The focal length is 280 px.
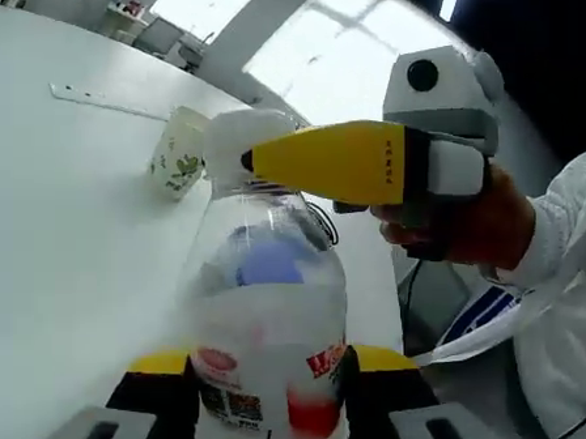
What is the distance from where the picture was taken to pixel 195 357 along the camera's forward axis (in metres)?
0.09

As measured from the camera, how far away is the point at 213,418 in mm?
86

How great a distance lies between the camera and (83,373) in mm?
88

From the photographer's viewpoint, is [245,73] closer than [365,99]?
No

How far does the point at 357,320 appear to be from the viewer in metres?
0.37

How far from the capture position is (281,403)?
75mm

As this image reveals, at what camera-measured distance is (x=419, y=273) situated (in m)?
1.16

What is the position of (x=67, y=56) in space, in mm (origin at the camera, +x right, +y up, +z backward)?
(-410, 311, -311)

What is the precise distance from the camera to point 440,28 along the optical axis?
6.551ft

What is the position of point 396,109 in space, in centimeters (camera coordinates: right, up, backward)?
(6.9, 7.3, -16.3)

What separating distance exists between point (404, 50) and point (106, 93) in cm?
271.7

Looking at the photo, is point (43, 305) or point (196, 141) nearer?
point (43, 305)

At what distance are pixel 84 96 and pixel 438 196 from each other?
41.7 centimetres

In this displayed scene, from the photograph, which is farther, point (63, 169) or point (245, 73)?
point (245, 73)

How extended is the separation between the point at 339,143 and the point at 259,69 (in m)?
3.01

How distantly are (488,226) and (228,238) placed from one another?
15.6 centimetres

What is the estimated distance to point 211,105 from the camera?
798mm
